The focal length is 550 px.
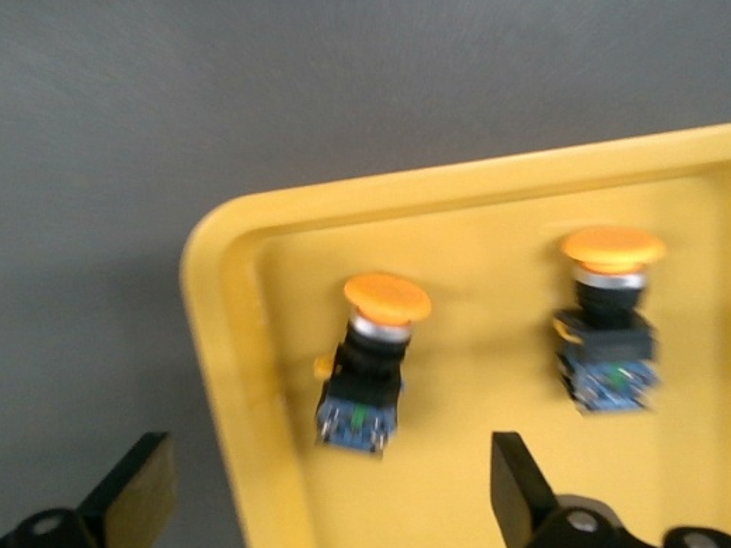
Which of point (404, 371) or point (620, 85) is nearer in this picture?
point (620, 85)

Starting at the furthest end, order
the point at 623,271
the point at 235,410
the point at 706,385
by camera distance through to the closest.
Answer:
the point at 706,385 > the point at 235,410 > the point at 623,271

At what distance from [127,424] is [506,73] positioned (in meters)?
0.255

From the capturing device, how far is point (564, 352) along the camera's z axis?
260 mm

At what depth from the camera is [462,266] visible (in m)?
0.257

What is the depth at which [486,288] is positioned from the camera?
10.22 inches

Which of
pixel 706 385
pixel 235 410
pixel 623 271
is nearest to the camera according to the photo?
pixel 623 271

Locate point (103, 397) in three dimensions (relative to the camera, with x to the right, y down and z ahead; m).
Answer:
(-0.137, 0.065, 0.282)

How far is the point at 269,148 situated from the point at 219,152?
2.4cm

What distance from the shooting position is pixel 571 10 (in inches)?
8.93

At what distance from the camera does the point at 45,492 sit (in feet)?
0.981

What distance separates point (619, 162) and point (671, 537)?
0.158 meters

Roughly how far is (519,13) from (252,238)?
14.9 cm

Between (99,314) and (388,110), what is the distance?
173 mm

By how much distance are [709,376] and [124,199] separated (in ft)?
0.969

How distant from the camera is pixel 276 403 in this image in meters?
0.272

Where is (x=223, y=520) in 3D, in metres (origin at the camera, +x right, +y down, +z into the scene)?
(-0.079, 0.136, 0.301)

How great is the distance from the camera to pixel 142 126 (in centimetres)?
24.4

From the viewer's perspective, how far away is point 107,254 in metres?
0.261

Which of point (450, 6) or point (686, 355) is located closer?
point (450, 6)

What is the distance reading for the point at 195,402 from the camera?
282 mm

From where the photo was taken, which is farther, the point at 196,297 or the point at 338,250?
the point at 338,250

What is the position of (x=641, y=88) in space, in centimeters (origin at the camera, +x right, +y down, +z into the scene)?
(12.0, -8.1, 23.5)
